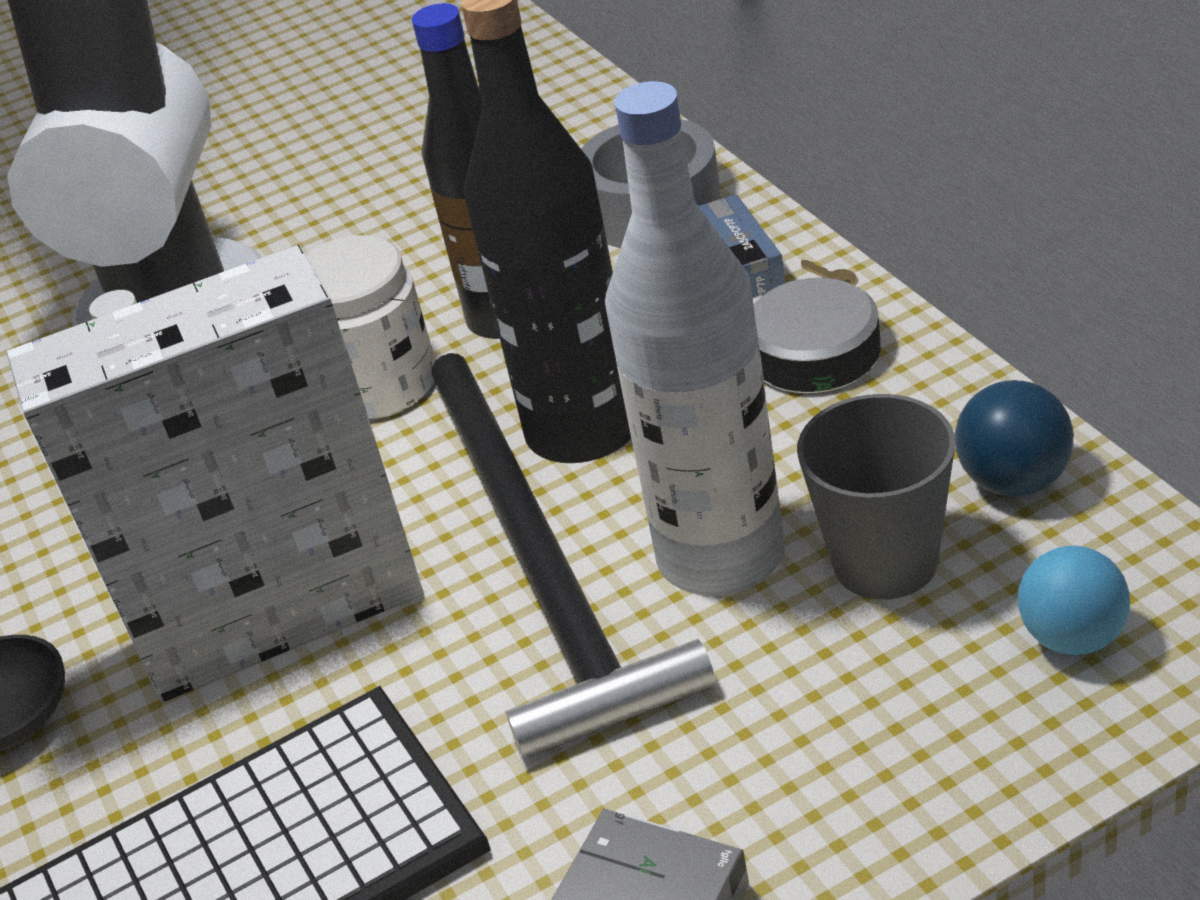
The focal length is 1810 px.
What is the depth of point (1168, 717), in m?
0.91
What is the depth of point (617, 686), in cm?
95.6
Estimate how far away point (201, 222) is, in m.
1.26
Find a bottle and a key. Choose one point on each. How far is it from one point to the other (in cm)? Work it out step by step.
Bottle: pixel (541, 251), depth ≈ 103.4 cm
Key: pixel (834, 274), depth ≈ 123.8 cm
Difference across the image ≈ 19.4 cm
Depth difference = 123.8 - 103.4 = 20.4 cm
Distance = sqrt(difference across the image^2 + depth difference^2) = sqrt(19.4^2 + 20.4^2) = 28.2 cm
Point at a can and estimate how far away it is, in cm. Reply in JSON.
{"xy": [816, 335], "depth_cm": 113.9}
